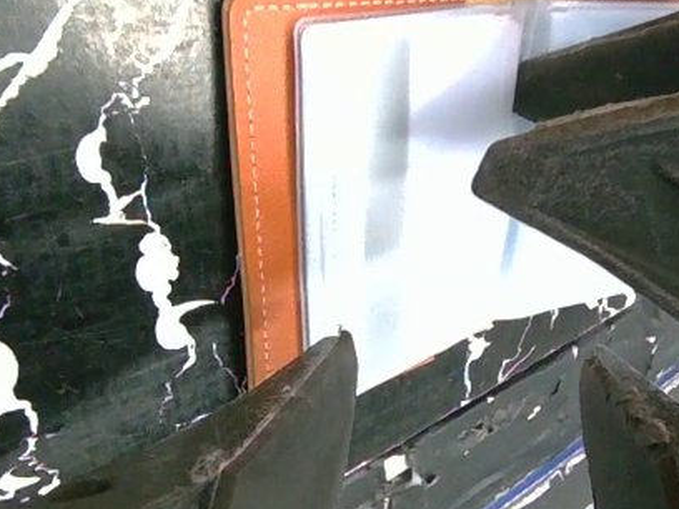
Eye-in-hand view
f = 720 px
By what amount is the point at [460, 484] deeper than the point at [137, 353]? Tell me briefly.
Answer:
It's 4.4 in deeper.
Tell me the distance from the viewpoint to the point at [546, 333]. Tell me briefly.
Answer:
I'd estimate 10.2 in.
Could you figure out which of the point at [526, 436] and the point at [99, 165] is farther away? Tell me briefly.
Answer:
The more distant is the point at [526, 436].
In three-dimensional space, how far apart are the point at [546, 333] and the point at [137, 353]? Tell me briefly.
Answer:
Just about 6.1 in.
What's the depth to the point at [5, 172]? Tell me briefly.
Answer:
The camera is 5.0 in from the point at [5, 172].
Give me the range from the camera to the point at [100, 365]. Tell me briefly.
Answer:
6.1 in.
